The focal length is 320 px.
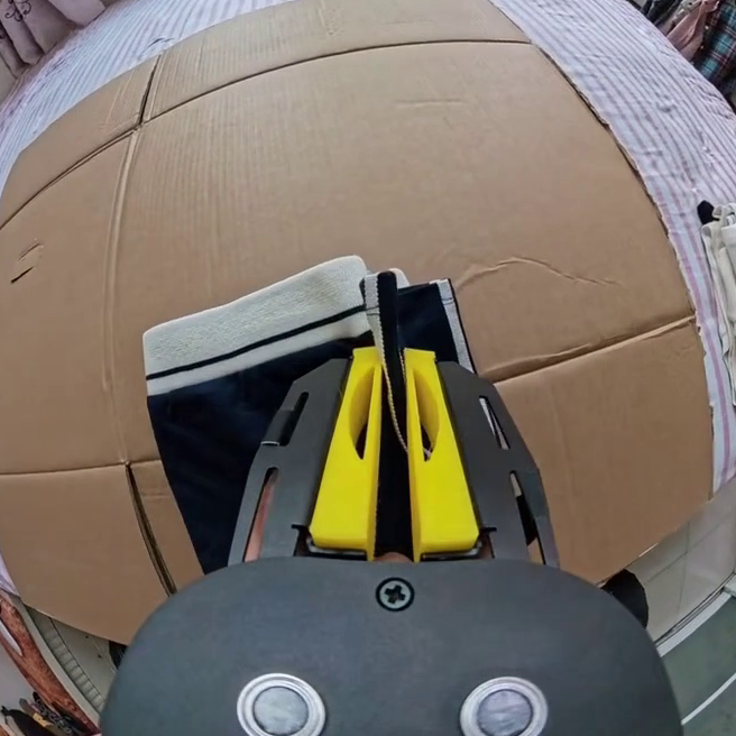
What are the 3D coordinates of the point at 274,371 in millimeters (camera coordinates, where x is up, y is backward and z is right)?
(-5, -343, -104)

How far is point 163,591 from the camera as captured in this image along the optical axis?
0.361m

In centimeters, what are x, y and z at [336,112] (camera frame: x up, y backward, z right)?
(42.1, -41.8, -5.9)

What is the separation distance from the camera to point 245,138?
0.425 metres

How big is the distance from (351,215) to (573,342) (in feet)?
1.124

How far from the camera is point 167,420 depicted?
0.348 meters

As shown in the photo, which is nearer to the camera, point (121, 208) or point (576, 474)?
point (576, 474)

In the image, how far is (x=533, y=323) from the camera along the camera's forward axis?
364 mm

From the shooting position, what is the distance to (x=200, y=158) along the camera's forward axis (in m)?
0.428

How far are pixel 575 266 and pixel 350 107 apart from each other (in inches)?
17.31

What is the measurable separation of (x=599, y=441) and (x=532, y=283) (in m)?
0.233

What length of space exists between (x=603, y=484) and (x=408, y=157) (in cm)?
54.4

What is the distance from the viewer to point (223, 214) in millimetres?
410

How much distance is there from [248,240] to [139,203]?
266mm

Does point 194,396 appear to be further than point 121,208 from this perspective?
No

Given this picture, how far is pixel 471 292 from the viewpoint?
0.373 m

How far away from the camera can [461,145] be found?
0.395 meters

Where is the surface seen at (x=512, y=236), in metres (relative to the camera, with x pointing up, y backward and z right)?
(0.177, -0.376, 0.195)

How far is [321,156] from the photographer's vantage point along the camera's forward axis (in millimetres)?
409

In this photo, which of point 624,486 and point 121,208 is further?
point 121,208

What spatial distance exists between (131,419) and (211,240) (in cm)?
28.9
